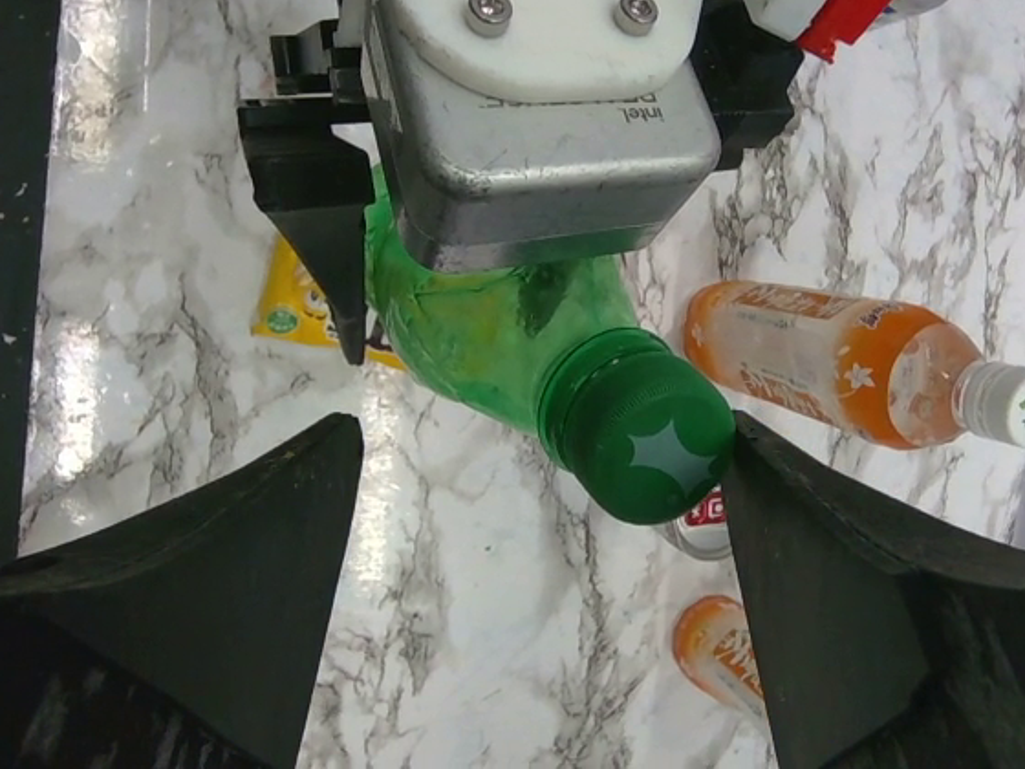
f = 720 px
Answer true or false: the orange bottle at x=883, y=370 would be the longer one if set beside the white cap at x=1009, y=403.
true
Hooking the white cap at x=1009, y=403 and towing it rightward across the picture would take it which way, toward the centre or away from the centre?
away from the centre
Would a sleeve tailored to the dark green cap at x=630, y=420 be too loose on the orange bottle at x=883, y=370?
no
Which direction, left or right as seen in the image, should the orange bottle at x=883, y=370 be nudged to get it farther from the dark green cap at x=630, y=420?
right
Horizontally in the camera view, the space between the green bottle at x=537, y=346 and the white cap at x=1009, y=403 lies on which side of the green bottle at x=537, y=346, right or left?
right
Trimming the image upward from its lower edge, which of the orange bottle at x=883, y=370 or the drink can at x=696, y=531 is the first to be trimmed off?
the drink can
